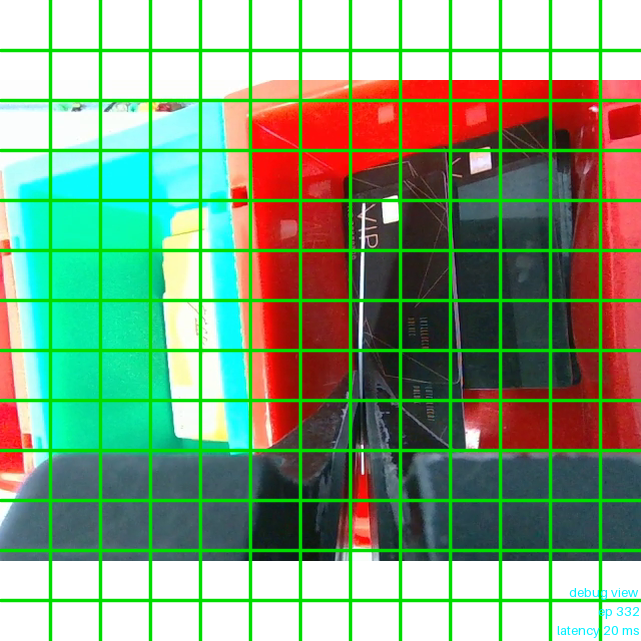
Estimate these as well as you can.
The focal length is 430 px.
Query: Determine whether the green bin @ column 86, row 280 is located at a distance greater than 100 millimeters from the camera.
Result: Yes.
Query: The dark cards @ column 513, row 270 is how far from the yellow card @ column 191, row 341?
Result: 173 millimeters.
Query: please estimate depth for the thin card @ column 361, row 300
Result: 196 millimeters.
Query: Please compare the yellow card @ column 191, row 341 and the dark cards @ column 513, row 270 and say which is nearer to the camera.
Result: The dark cards.
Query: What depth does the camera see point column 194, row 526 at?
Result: 31 millimeters.
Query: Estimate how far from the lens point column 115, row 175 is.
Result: 196 millimeters.
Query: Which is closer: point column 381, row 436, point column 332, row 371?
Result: Point column 381, row 436.
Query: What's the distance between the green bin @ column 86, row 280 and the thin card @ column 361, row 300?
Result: 135 millimeters.
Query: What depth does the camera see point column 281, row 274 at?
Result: 156 millimeters.
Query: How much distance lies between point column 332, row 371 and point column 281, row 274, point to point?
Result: 50 millimeters.
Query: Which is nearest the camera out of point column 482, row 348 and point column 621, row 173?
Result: Point column 621, row 173.
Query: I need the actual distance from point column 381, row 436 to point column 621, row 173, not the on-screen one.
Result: 84 millimeters.
